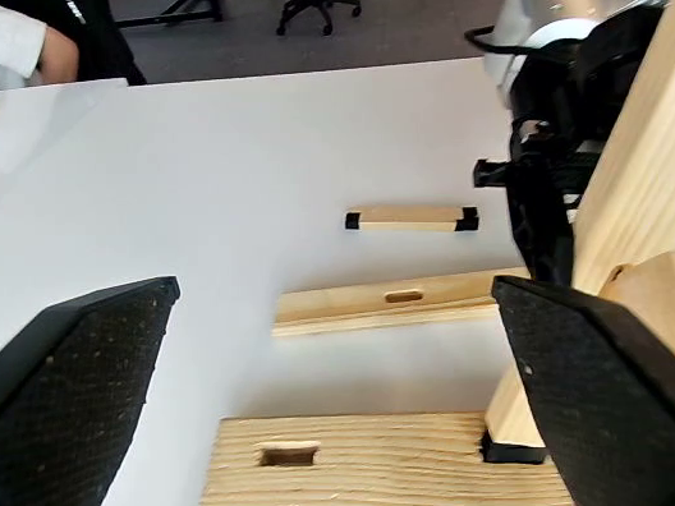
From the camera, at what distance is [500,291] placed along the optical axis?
0.305ft

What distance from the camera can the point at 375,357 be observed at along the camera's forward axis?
29.6 centimetres

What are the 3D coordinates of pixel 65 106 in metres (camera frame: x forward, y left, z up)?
(0.646, 0.459, 0.247)

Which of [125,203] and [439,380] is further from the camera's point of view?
[125,203]

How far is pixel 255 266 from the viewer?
371mm

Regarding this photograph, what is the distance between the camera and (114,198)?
0.464 metres

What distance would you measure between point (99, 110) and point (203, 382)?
0.545m

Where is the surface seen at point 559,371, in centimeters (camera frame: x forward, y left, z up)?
(7.1, -4.0, -2.1)

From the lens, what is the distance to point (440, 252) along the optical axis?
1.195 feet

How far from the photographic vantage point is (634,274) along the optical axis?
0.164 meters

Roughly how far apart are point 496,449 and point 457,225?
0.677 ft

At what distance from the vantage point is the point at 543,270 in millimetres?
178

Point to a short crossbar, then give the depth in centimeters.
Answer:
[412, 217], 38.1 centimeters

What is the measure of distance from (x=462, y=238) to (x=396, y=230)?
61 mm

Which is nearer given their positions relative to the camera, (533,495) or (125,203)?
(533,495)

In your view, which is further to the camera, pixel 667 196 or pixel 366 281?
pixel 366 281

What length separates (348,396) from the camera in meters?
0.276

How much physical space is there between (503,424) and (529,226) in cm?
11.2
